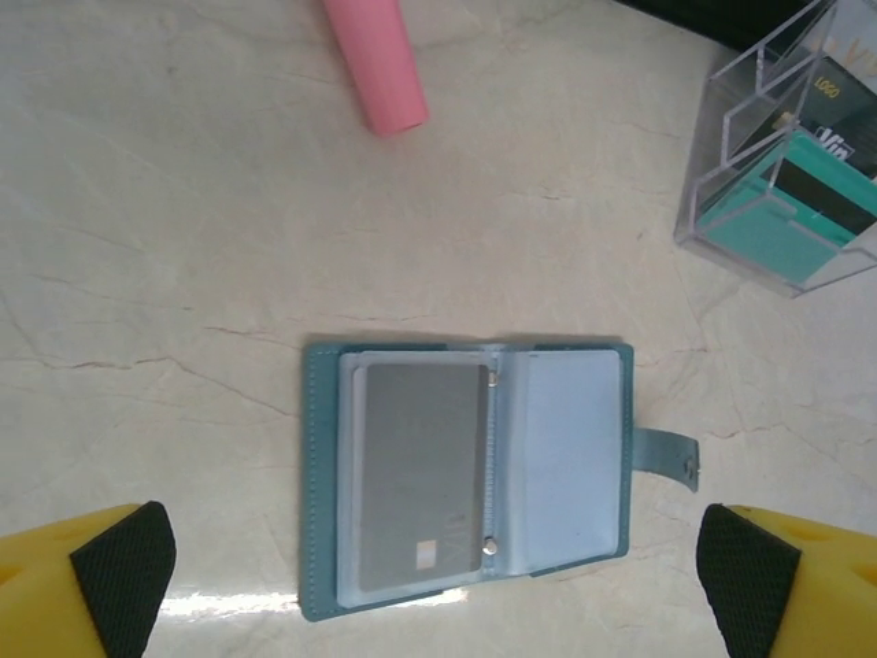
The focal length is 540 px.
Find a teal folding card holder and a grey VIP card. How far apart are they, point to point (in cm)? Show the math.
Teal folding card holder: pixel (463, 465), depth ≈ 21.9 cm
Grey VIP card: pixel (425, 444), depth ≈ 21.1 cm
Difference across the image ≈ 1.8 cm
Depth difference = 21.9 - 21.1 = 0.8 cm
Straight-line distance = sqrt(difference across the image^2 + depth difference^2) = sqrt(1.8^2 + 0.8^2) = 2.0 cm
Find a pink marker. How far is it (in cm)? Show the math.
Location: (370, 26)
Edges: (352, 70), (411, 48)
Span in the image = sqrt((411 - 352)^2 + (70 - 48)^2) = 63 px
Physical span ≈ 2.3 cm
Depth = focal length * physical span / span in the image = 540 * 2.3 / 63 = 19.7 cm
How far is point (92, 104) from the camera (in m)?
0.171
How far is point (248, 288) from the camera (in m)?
0.192
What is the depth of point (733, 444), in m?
0.302
